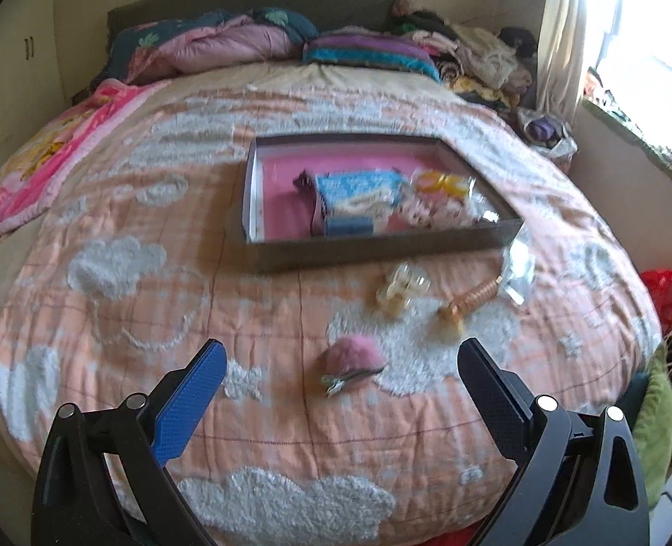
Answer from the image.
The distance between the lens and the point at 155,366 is 0.184m.
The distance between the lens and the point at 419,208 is 0.270m.
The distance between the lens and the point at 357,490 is 0.153m.
